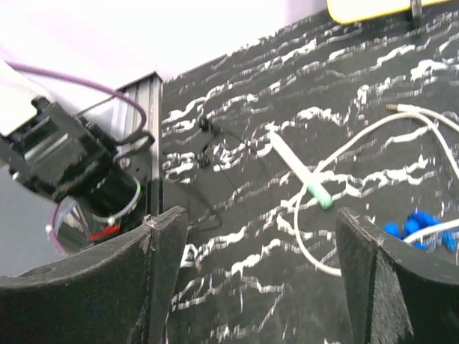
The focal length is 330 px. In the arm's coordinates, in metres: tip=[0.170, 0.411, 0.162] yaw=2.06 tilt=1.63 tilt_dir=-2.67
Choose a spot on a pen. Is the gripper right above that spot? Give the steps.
Pen: pixel (298, 173)
Where the gripper would land: (323, 320)
Gap right in the image ≈ -0.007 m
Gap up in the image ≈ 0.148 m
Image right, in the arm's axes = (cos(yaw), sin(yaw)) = (cos(2.06), sin(2.06)) = (-0.470, 0.883)
Image up, in the arm's axes = (-sin(yaw), cos(yaw)) = (-0.883, -0.470)
Move = gap right × image right + gap up × image up = -0.007 × (-0.470, 0.883) + 0.148 × (-0.883, -0.470) = (-0.127, -0.076) m
Goal = tip + move = (0.170, 0.411) + (-0.127, -0.076) = (0.043, 0.335) m
Distance to move = √((-0.127)² + (-0.076)²) = 0.148 m
Lined up (within 0.02 m)? 0.148 ≥ 0.02, so no
